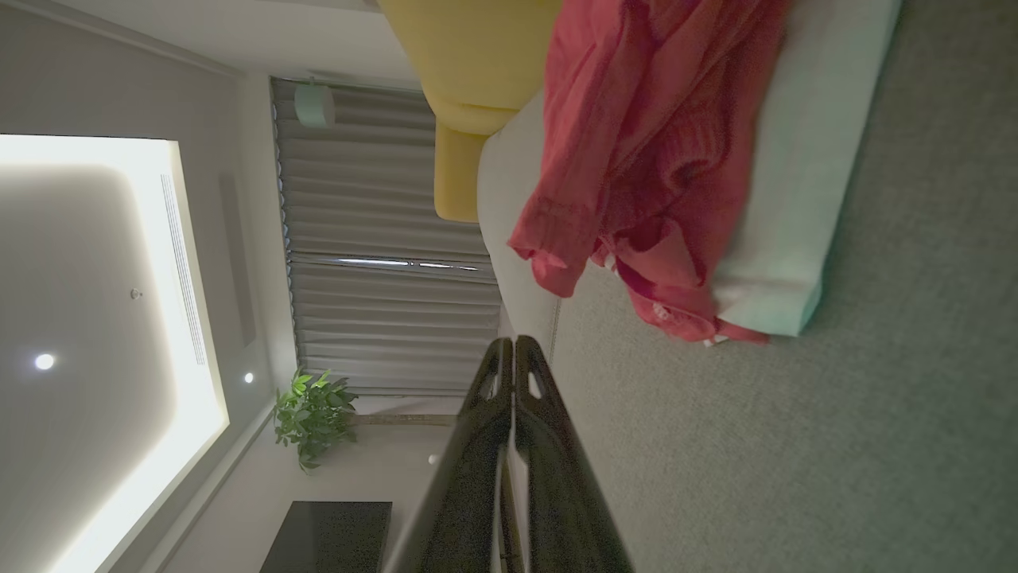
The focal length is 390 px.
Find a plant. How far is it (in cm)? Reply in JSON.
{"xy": [312, 411], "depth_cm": 326.6}
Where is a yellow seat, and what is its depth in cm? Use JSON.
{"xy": [475, 40], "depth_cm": 65.9}
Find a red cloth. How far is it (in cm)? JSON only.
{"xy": [658, 68], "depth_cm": 11.8}
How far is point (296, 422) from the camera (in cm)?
320.1
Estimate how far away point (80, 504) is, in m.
1.952
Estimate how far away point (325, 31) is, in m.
1.743
